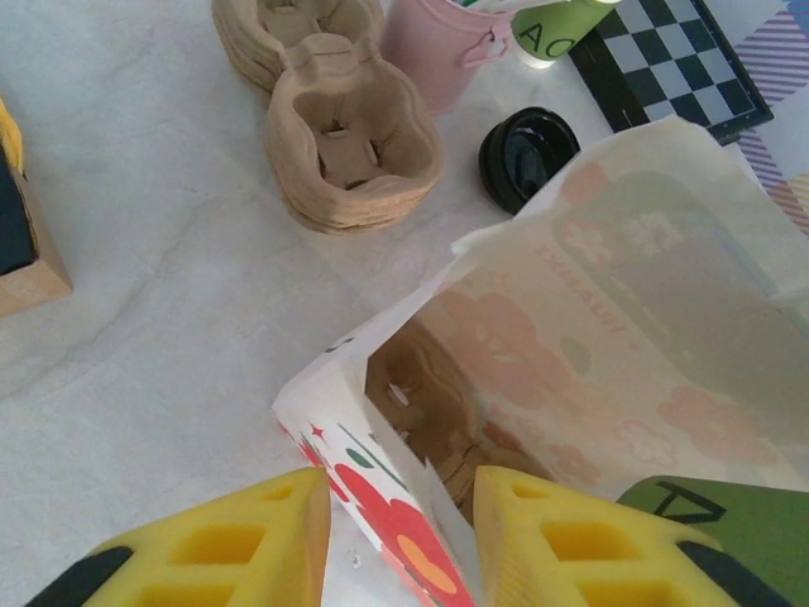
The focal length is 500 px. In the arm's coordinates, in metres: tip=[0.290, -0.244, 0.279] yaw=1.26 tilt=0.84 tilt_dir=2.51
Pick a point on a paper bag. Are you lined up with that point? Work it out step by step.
Paper bag: pixel (608, 340)
Spot straight below the gripper: (269, 482)
Gap right in the image ≈ 0.120 m
Gap up in the image ≈ 0.056 m
Image right, in the arm's axes = (cos(yaw), sin(yaw)) = (cos(1.26), sin(1.26)) = (0.306, 0.952)
Image up, in the arm's axes = (-sin(yaw), cos(yaw)) = (-0.952, 0.306)
Move = gap right × image right + gap up × image up = 0.120 × (0.306, 0.952) + 0.056 × (-0.952, 0.306) = (-0.017, 0.131) m
Target = tip + move = (0.290, -0.244) + (-0.017, 0.131) = (0.273, -0.113) m
Length of the move = √((-0.017)² + 0.131²) = 0.132 m
Lined up (within 0.02 m)? 0.132 ≥ 0.02, so no
